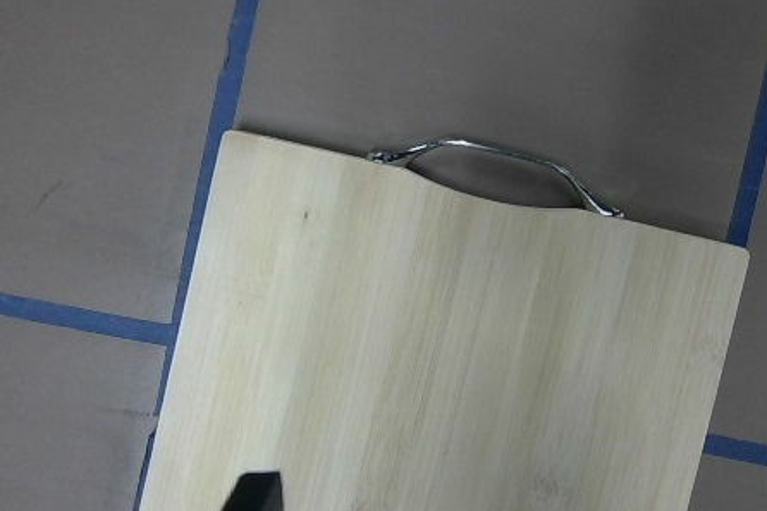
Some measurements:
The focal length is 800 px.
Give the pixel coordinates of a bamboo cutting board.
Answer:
x=454, y=396
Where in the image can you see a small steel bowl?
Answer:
small steel bowl not found
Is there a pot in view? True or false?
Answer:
false
